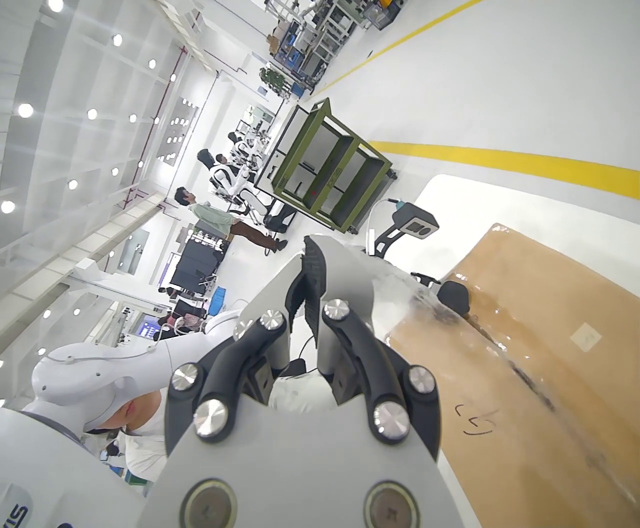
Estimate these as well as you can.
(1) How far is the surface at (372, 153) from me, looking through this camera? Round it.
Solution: 186 centimetres
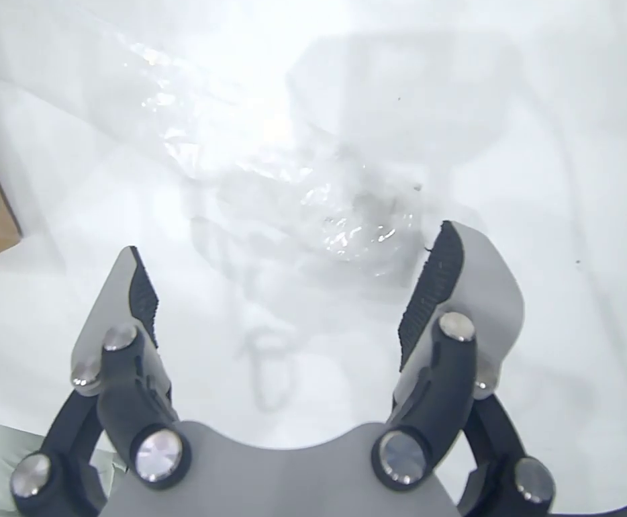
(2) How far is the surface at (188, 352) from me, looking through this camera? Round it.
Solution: 20 centimetres
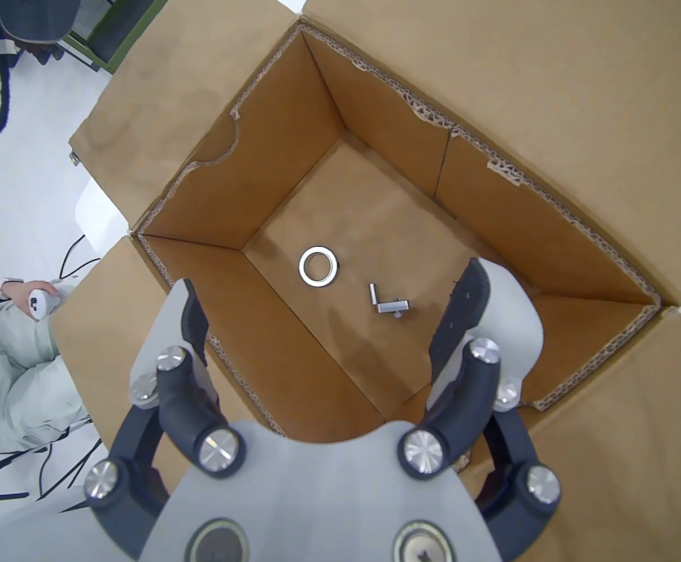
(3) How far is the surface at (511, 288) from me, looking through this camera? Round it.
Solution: 9 centimetres
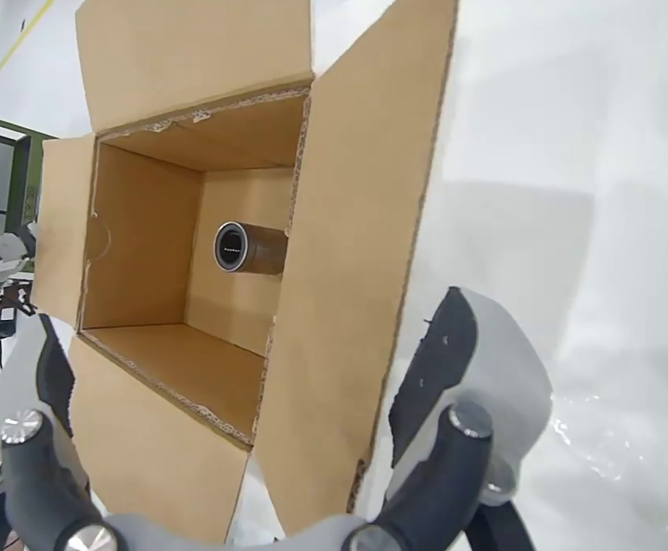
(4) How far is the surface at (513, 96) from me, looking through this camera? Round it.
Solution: 32 centimetres
